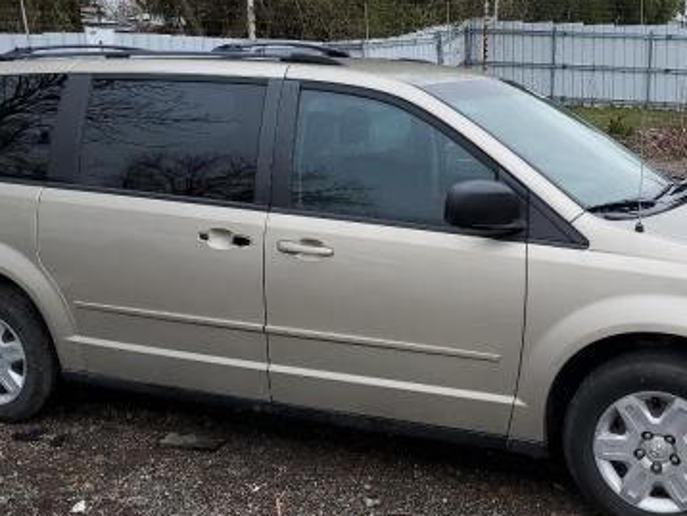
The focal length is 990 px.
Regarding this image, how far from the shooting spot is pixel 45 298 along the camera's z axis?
473cm

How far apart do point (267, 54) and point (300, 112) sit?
0.47 meters

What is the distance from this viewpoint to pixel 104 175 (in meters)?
4.59

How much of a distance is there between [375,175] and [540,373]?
1041 millimetres

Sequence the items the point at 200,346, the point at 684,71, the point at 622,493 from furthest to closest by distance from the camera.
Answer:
1. the point at 684,71
2. the point at 200,346
3. the point at 622,493

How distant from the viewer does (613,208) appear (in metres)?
3.88

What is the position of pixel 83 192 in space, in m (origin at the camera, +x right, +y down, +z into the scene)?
(-1.18, -0.30, 4.61)

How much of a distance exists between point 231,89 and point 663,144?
14.7 meters

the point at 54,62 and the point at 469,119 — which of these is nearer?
the point at 469,119

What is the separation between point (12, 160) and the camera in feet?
15.9

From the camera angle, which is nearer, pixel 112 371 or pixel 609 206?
pixel 609 206

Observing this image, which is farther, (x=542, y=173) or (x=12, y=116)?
(x=12, y=116)

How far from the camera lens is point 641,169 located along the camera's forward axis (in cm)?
459

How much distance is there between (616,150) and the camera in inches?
185

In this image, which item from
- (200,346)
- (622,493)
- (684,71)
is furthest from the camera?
(684,71)

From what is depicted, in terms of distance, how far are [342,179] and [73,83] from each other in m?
1.53

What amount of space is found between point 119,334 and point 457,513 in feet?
5.75

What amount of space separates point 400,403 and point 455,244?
2.32 feet

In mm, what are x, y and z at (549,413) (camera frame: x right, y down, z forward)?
(793, 597, 3780)

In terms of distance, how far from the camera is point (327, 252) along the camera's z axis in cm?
402

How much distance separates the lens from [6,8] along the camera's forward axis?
12872 millimetres

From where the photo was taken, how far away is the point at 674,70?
81.8 feet

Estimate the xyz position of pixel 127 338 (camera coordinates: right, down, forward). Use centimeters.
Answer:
(-98, 37, 459)
